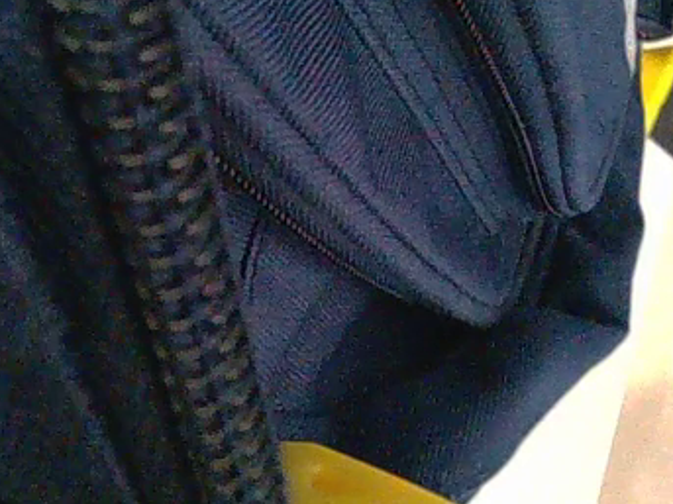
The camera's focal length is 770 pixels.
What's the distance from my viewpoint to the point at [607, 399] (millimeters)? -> 573 mm
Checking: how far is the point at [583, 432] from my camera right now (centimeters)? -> 53.5 cm
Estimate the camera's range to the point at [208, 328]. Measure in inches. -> 2.1 in
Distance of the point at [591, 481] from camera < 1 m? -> yes
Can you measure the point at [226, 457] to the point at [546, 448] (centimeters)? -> 44.6 cm
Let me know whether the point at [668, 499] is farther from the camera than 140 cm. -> no
